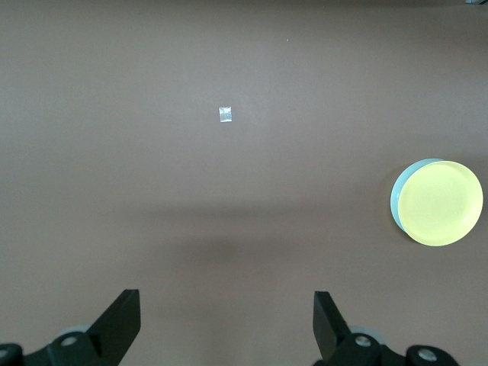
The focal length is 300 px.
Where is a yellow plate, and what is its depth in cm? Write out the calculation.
Pixel: (441, 197)
Endpoints: (440, 161), (440, 245)
Apparent size = 245 - 161 = 84 px
True size ≈ 18.4 cm
Depth = focal length * true size / apparent size = 300 * 18.4 / 84 = 65.7 cm
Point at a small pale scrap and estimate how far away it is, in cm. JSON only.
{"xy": [226, 112], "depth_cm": 61.2}
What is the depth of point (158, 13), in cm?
58.1
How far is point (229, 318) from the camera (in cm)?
67.4
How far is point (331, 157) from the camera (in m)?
0.633
